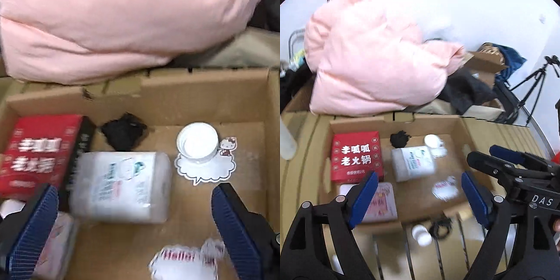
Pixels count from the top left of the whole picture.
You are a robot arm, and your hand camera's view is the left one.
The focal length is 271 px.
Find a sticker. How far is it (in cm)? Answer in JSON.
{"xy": [185, 266], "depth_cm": 20.1}
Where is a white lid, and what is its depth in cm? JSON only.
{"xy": [196, 143], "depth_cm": 25.3}
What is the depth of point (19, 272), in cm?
6.8
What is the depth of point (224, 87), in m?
0.232
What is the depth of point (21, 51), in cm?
35.7
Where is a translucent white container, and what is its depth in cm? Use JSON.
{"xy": [122, 187], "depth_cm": 22.2}
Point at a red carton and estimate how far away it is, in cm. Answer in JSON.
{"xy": [41, 156], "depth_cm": 29.0}
